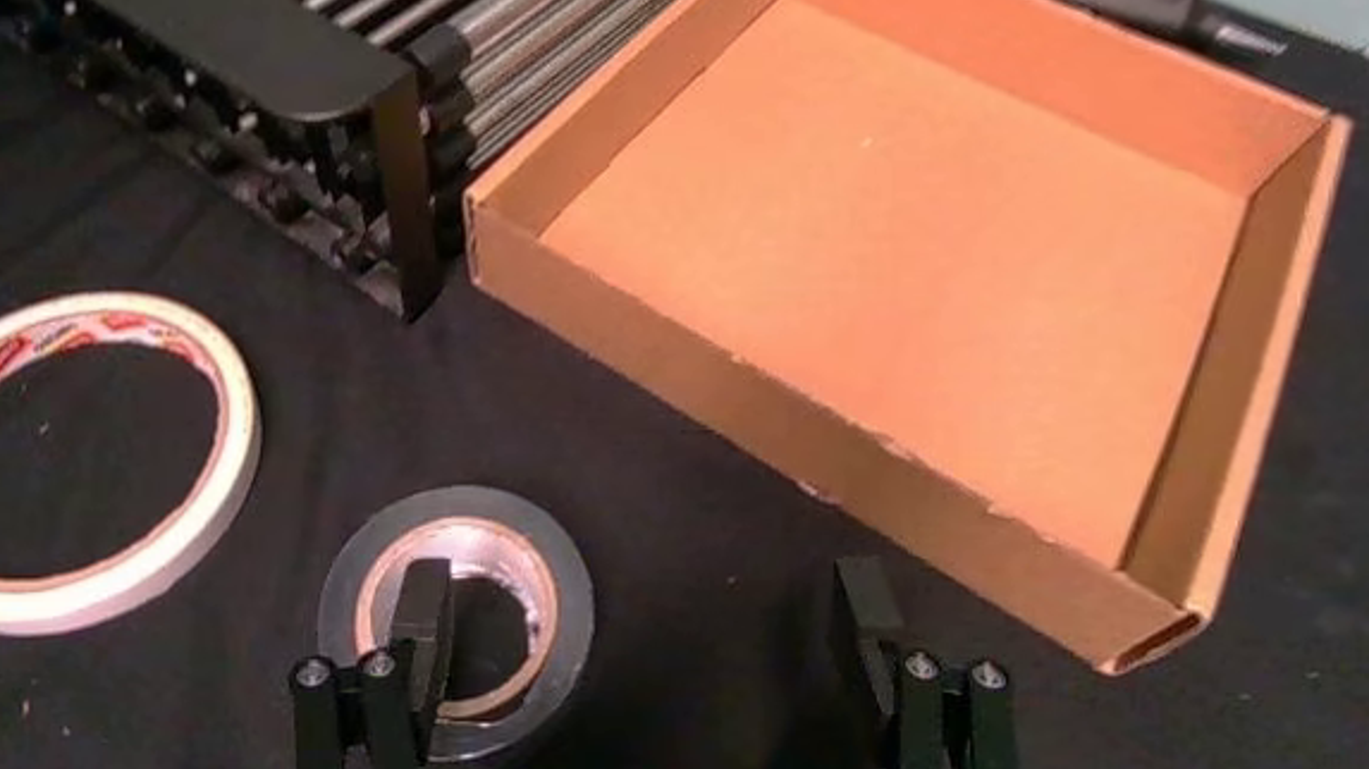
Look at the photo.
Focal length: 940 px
Of the white tape @ (x=56, y=603) and the brown box @ (x=952, y=242), the one in front from the camera's view is the white tape.
The span of the brown box @ (x=952, y=242) from edge to edge is 8 inches.
The actual distance between the brown box @ (x=952, y=242) and the white tape @ (x=56, y=603) is close to 11 inches.
